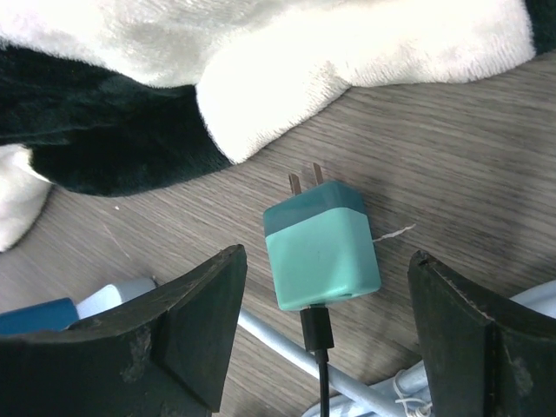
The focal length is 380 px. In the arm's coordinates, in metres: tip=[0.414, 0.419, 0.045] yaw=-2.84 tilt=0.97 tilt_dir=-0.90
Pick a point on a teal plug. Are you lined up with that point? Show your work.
Teal plug: pixel (315, 223)
Where the gripper would land if lowered straight down: (325, 258)
Error right in the image ≈ -0.004 m
Error up in the image ≈ 0.014 m
Image right, in the arm's axes = (cos(yaw), sin(yaw)) = (cos(-2.84), sin(-2.84)) = (-0.955, -0.297)
Image up, in the arm's axes = (-sin(yaw), cos(yaw)) = (0.297, -0.955)
Move = error right · image right + error up · image up = -0.004 · (-0.955, -0.297) + 0.014 · (0.297, -0.955) = (0.008, -0.012) m
New position = tip + move = (0.414, 0.419) + (0.008, -0.012) = (0.422, 0.407) m
Length of the move = √(0.008² + (-0.012)²) = 0.014 m
Lined up (within 0.02 m)? 0.014 < 0.02, so yes
